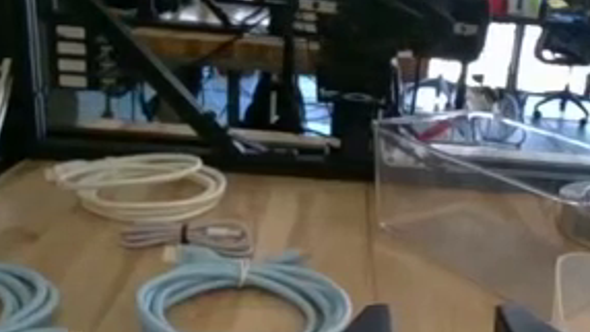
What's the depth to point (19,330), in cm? 43.0cm.
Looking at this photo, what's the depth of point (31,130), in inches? I'd say 30.5in.
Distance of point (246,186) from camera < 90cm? Yes
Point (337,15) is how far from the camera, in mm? It's about 614mm away.
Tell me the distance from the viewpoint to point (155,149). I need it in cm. Point (155,149) sits about 79.3cm away.
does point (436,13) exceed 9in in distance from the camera Yes
